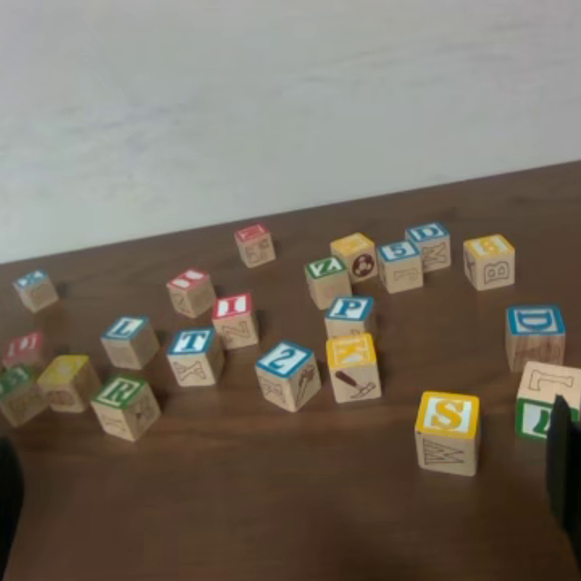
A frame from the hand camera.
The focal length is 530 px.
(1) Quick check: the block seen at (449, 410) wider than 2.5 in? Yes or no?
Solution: No.
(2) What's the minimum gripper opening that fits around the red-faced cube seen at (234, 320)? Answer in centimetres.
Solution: I'd say 3.1 cm.
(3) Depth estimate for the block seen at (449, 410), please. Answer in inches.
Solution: I'd estimate 10.9 in.
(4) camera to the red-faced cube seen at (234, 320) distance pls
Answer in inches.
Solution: Looks like 15.8 in.
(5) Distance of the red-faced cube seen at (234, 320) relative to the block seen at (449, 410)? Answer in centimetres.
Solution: 18.0 cm or so.
